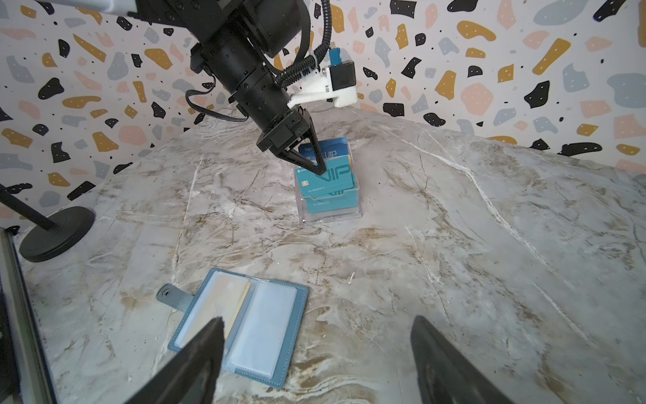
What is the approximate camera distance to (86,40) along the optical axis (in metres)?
0.499

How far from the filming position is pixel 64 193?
0.549 m

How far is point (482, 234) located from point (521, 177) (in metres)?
0.147

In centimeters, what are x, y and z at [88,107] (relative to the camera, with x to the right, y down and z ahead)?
(-54.1, -20.3, 53.4)

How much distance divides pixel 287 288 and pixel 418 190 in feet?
0.874

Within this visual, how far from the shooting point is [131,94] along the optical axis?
58.7 centimetres

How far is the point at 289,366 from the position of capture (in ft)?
0.834

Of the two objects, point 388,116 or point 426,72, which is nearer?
point 426,72

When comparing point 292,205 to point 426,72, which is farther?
point 426,72

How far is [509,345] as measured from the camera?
24.0 centimetres

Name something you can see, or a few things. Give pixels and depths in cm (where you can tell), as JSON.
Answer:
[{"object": "tan card", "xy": [227, 297], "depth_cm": 30.7}, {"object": "teal card", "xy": [332, 174], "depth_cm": 36.5}, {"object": "clear stand", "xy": [332, 213]}]

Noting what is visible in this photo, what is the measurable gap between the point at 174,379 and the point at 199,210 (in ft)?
1.365

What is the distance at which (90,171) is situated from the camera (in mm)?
573

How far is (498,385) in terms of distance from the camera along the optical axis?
0.726 ft

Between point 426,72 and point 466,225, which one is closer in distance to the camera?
point 466,225

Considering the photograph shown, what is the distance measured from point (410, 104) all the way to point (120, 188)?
69.8 cm

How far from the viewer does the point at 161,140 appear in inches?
26.49

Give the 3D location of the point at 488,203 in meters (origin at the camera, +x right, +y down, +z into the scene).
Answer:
(0.271, 0.005, 0.359)
